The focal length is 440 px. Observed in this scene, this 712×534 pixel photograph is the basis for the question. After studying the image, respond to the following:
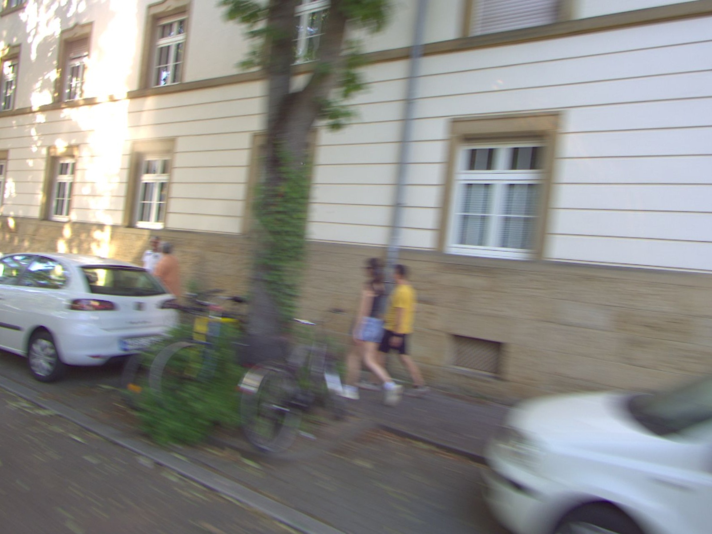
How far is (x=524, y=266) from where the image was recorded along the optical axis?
6.03 m

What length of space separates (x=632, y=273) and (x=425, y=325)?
107 inches

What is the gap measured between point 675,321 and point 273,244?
4709 millimetres

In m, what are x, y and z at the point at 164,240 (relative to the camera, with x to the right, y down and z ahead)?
(-4.20, -0.57, 9.55)

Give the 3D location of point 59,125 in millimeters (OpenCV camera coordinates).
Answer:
(-8136, -3741, 11978)

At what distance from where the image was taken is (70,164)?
1204 centimetres

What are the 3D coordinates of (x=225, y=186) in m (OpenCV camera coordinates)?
(-2.65, -1.56, 8.87)

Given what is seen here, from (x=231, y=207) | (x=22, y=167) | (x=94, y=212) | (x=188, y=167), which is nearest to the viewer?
(x=231, y=207)

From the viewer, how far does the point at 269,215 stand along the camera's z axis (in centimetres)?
445

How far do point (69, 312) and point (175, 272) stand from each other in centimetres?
365

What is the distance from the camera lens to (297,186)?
444cm

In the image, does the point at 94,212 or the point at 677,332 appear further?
the point at 94,212

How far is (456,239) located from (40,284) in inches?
221

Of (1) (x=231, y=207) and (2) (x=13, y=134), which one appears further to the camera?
(2) (x=13, y=134)

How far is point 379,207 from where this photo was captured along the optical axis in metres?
7.22

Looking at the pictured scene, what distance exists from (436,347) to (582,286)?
6.87 ft

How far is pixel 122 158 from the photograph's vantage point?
10519 mm

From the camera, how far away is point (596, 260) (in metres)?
5.71

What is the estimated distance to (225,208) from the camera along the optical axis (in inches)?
348

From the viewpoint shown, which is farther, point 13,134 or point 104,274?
point 13,134

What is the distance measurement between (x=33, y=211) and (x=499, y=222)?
12.7 metres

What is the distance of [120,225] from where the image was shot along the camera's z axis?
10.5 meters

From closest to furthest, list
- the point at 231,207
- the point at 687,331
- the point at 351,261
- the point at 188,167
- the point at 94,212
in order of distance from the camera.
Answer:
the point at 687,331
the point at 351,261
the point at 231,207
the point at 188,167
the point at 94,212
